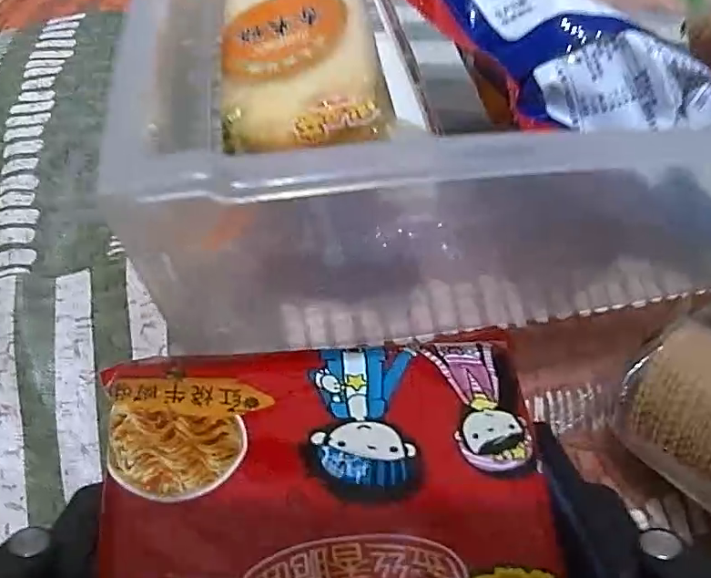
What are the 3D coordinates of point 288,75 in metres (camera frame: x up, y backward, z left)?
(0.043, -0.106, 0.013)

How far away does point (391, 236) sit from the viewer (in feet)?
0.269

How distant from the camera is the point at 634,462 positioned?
0.121 metres

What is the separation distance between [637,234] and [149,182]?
3.44 inches

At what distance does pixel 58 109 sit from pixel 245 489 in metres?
0.147

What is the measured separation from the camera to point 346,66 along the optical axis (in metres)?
0.106

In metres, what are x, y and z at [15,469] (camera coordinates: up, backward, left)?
(-0.047, -0.120, 0.088)

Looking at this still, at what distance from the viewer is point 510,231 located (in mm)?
88

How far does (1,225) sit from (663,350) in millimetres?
183

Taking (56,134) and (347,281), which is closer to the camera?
(347,281)

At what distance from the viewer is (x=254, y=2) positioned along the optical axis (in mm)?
120

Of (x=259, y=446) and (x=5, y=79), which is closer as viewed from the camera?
(x=259, y=446)

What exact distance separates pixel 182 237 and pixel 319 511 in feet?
0.148

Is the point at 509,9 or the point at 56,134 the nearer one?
the point at 509,9

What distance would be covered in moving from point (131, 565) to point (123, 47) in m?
0.078

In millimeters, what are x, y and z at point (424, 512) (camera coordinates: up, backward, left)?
(-34, -81, -11)

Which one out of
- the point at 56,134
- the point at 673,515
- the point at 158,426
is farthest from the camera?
the point at 56,134

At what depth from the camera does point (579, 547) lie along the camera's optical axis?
0.076m

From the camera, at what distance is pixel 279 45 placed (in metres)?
0.110

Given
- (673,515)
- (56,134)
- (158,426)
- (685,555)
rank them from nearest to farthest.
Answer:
(685,555), (158,426), (673,515), (56,134)

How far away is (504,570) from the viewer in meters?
0.074

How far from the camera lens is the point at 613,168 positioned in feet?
0.238

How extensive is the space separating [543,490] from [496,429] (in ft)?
0.046
